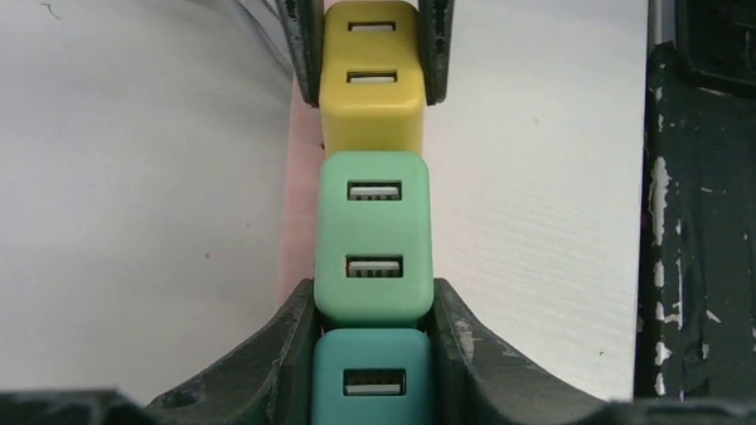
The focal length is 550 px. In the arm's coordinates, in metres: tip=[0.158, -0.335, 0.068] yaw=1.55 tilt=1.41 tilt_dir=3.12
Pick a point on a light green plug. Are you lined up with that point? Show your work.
Light green plug: pixel (372, 240)
Where the gripper would land if lowered vertically: (378, 290)
Offset right in the picture ~ -0.001 m
Offset up in the picture ~ -0.002 m
Picture right, in the arm's axes = (cos(yaw), sin(yaw)) = (cos(1.55), sin(1.55)) = (0.021, 1.000)
Picture up, in the arm's axes = (-sin(yaw), cos(yaw)) = (-1.000, 0.021)
Move = offset right * picture right + offset up * picture up = -0.001 * (0.021, 1.000) + (-0.002) * (-1.000, 0.021) = (0.002, -0.001) m
Target = tip + move = (0.158, -0.335) + (0.002, -0.001) = (0.160, -0.336) m
Distance to move = sqrt(0.002**2 + (-0.001)**2) = 0.002 m
Lined up (within 0.02 m)? 0.002 < 0.02, so yes
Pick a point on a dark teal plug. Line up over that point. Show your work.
Dark teal plug: pixel (369, 423)
Where the gripper would land if lowered vertically: (378, 290)
Offset right in the picture ~ -0.001 m
Offset up in the picture ~ -0.040 m
Picture right, in the arm's axes = (cos(yaw), sin(yaw)) = (cos(1.55), sin(1.55)) = (0.021, 1.000)
Picture up, in the arm's axes = (-sin(yaw), cos(yaw)) = (-1.000, 0.021)
Move = offset right * picture right + offset up * picture up = -0.001 * (0.021, 1.000) + (-0.040) * (-1.000, 0.021) = (0.040, -0.002) m
Target = tip + move = (0.158, -0.335) + (0.040, -0.002) = (0.198, -0.337) m
Distance to move = sqrt(0.040**2 + (-0.002)**2) = 0.040 m
Lined up to begin with (within 0.02 m)? 0.040 >= 0.02, so no
